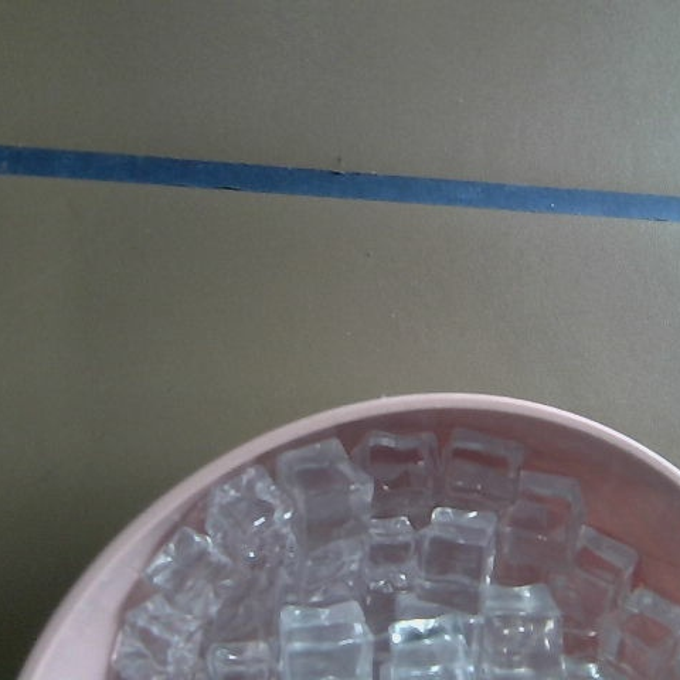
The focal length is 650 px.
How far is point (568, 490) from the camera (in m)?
0.207
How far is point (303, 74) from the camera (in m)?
0.247
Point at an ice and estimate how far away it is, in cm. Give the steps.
Pixel: (482, 463)
Opposite edges: (470, 509), (487, 435)
Size in the image = √((487 - 470)² + (509 - 435)²) = 76 px
True size ≈ 2.4 cm
Distance = focal length · true size / size in the image = 650 · 2.4 / 76 = 20.5 cm
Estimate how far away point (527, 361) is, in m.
0.260
